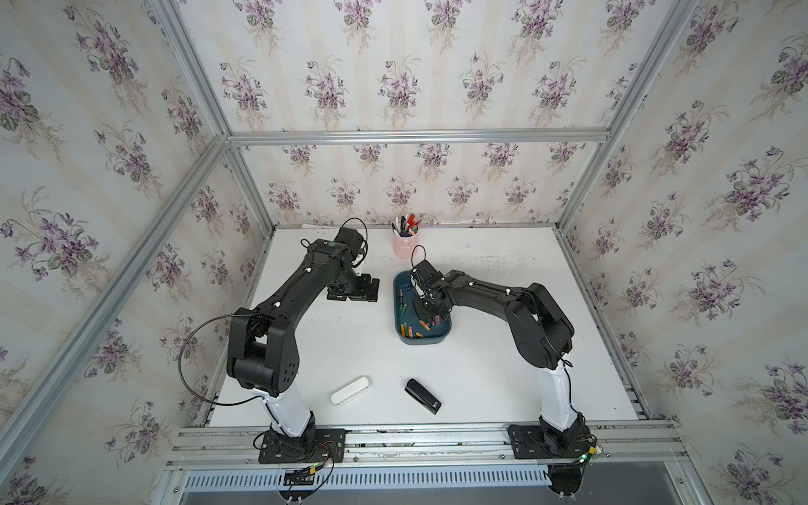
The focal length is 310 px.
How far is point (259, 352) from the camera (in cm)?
49.2
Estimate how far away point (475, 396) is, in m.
0.85
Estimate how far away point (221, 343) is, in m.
0.95
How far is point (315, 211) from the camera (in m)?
1.22
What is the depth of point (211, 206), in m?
0.92
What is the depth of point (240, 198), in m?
1.08
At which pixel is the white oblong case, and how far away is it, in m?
(348, 393), 0.795 m
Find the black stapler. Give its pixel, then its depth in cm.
(421, 395), 79.0 cm
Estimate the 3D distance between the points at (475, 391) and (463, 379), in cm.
4.3
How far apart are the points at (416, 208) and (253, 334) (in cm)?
82.3
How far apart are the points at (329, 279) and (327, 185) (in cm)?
62.0
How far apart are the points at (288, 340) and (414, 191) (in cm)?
81.1
